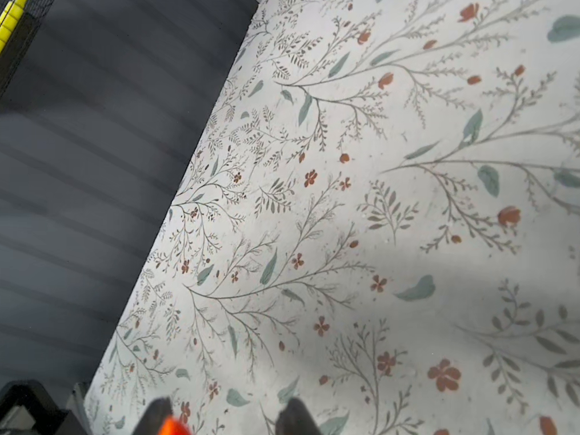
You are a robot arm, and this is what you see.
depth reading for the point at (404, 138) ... 0.320 m.
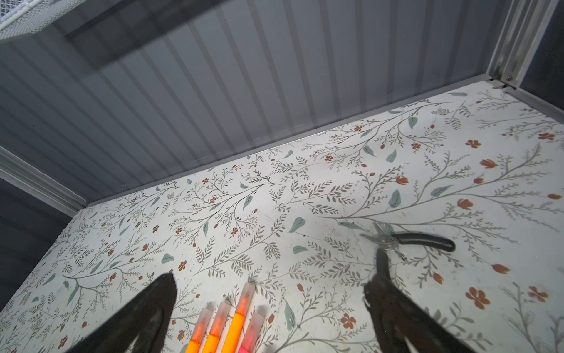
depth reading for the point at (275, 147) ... 0.475 m.
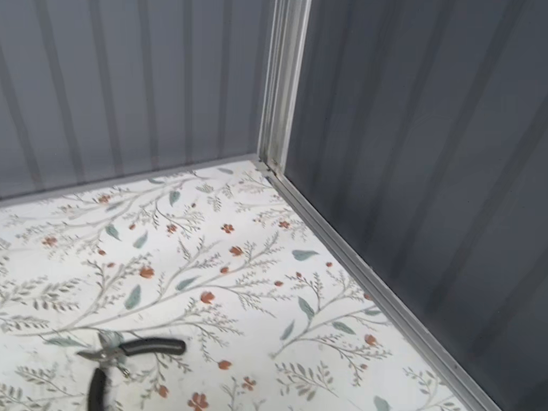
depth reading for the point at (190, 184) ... 0.511 m.
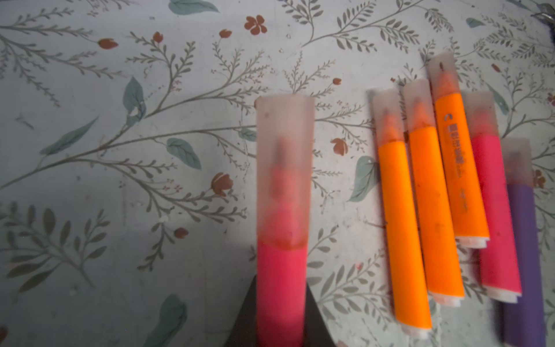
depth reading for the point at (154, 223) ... 0.098 m.
